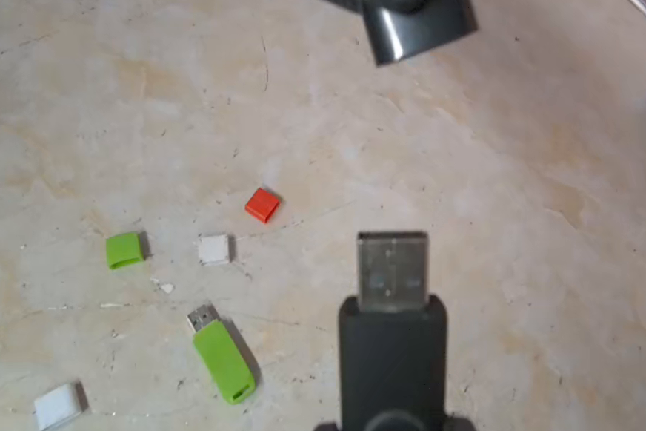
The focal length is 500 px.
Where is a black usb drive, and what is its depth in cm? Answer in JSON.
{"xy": [390, 318], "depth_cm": 8.6}
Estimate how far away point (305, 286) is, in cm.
31.7
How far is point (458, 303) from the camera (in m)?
0.327
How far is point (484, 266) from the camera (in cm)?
34.1
